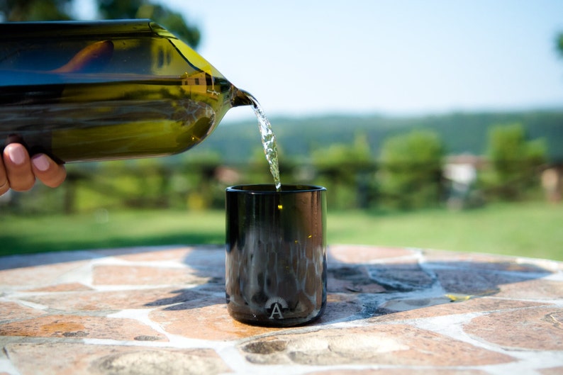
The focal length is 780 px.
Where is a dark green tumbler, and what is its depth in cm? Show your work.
Location: (275, 254)
Opposite edges: (274, 186), (275, 325)
Span in the image = sqrt((275 - 274)^2 + (325 - 186)^2) = 139 px
Actual span ≈ 9.6 cm
Depth = focal length * actual span / span in the image = 780 * 9.6 / 139 = 53.9 cm
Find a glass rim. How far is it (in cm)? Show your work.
Location: (273, 188)
Opposite edges: (225, 189), (325, 188)
Span in the image = sqrt((325 - 225)^2 + (189 - 188)^2) = 100 px
Actual span ≈ 7.6 cm
Depth = focal length * actual span / span in the image = 780 * 7.6 / 100 = 59.3 cm
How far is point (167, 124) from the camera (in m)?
0.565
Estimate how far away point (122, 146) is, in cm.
56.7
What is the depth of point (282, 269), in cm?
53.5
